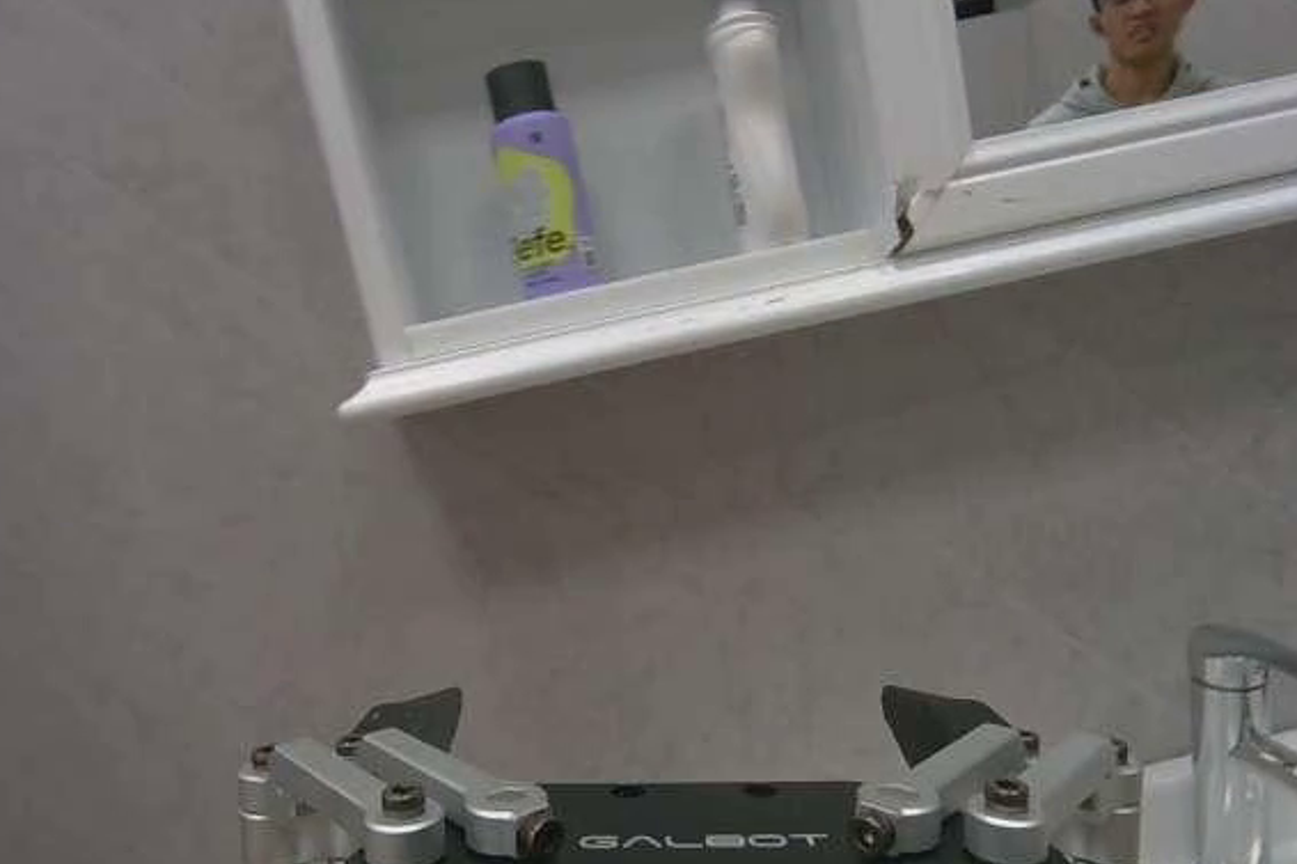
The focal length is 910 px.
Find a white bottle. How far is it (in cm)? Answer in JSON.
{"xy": [750, 108], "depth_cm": 47.8}
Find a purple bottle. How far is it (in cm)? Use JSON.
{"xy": [537, 198], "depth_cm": 47.0}
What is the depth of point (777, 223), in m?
0.48
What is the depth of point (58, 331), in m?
0.55
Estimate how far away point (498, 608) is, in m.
0.59
